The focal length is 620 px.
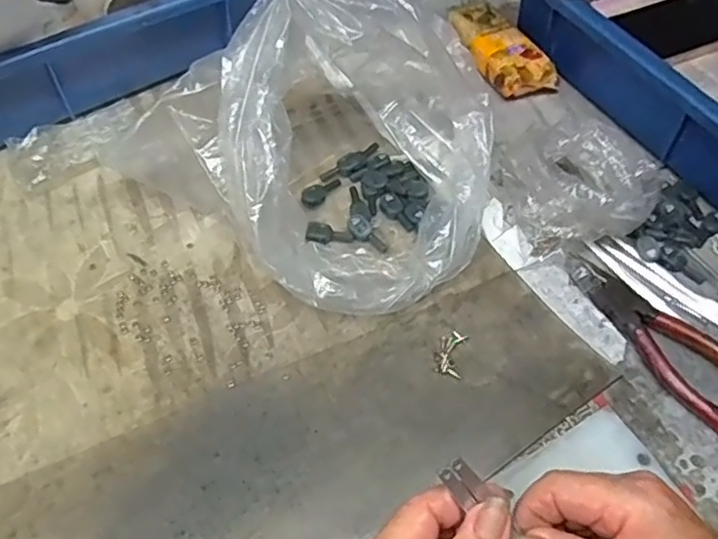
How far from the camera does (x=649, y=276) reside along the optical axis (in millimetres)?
428

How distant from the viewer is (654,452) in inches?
14.20

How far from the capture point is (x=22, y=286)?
0.418 m

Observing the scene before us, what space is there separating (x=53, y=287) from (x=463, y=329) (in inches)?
10.88

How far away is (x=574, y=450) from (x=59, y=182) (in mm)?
405

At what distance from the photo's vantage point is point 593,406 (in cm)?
37.4

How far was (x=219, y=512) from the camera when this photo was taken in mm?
337

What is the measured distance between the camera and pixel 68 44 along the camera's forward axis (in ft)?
1.477

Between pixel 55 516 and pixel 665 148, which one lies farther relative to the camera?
pixel 665 148

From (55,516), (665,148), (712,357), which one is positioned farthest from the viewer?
(665,148)

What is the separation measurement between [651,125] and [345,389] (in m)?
0.314

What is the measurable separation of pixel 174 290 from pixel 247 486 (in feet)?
0.473

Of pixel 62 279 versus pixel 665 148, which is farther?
pixel 665 148

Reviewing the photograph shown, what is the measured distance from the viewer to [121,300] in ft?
1.360

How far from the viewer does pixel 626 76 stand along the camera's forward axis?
0.473 m

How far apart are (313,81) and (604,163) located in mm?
247

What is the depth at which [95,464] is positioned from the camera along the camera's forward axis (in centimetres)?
35.3

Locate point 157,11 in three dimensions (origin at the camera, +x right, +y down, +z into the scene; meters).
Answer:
(-0.153, -0.196, 0.471)

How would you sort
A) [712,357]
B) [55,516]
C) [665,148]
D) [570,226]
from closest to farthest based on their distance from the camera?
[55,516], [712,357], [570,226], [665,148]

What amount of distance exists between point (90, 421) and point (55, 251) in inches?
5.27

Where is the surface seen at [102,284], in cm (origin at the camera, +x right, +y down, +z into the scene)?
(-17.4, 1.0, 42.1)

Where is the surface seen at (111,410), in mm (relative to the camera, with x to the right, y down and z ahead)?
(-148, 84, 371)

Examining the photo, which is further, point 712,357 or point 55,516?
point 712,357
